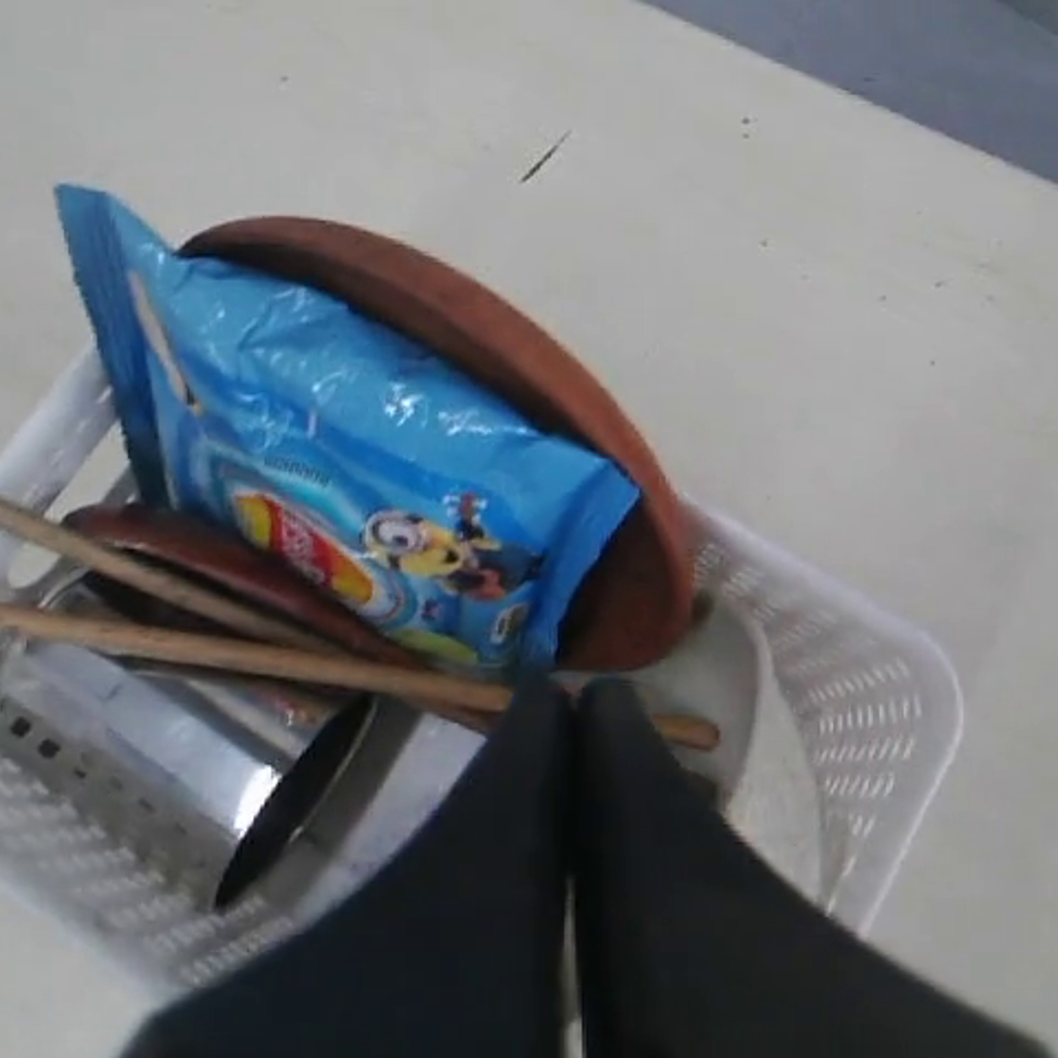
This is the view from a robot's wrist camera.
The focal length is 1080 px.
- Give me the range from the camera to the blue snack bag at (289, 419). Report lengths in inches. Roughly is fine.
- The depth is 9 inches.
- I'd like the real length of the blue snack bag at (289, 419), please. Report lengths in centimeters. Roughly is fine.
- around 12 centimeters
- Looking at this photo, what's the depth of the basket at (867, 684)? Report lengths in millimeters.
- Around 260 millimeters.
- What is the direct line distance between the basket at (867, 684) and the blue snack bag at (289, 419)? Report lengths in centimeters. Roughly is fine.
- Looks like 15 centimeters.
